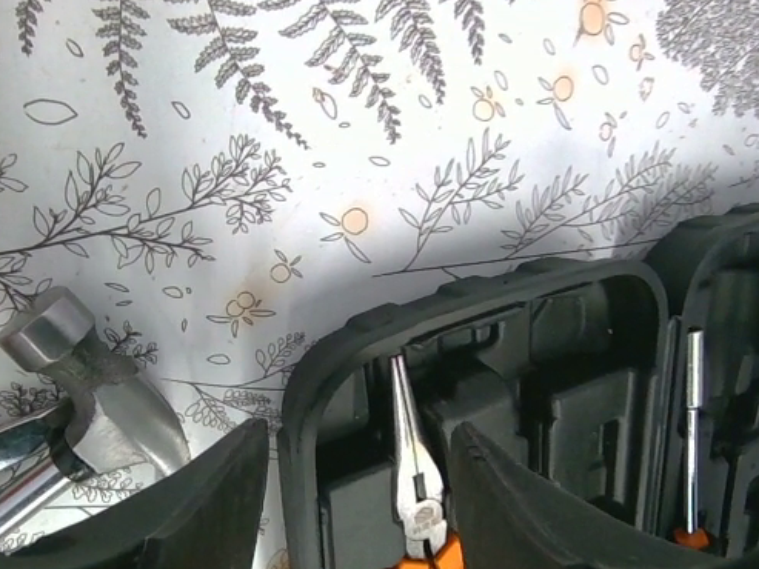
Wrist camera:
If the case located at (558, 356) gets towed away from the middle of the image, which side goes last, left or right?

left

If this photo were flipped top-to-bottom, on which side of centre would the case located at (558, 356) be: right or left?

right

